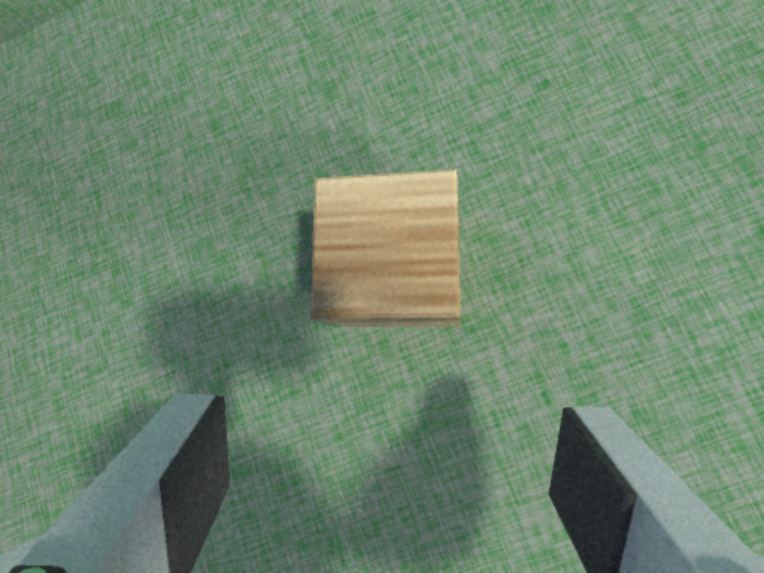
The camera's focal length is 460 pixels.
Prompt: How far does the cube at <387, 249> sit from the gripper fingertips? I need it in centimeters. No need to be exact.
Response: 6 centimeters.

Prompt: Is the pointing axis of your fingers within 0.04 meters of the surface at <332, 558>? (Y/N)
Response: N.

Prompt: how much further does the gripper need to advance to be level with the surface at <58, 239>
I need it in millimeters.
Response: 122 millimeters.

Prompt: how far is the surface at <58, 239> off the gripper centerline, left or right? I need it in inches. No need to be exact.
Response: 6 inches to the left.

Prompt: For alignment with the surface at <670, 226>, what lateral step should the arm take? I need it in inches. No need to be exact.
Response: 4 inches to the right.

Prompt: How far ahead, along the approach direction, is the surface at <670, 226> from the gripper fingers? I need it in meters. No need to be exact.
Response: 0.08 meters.

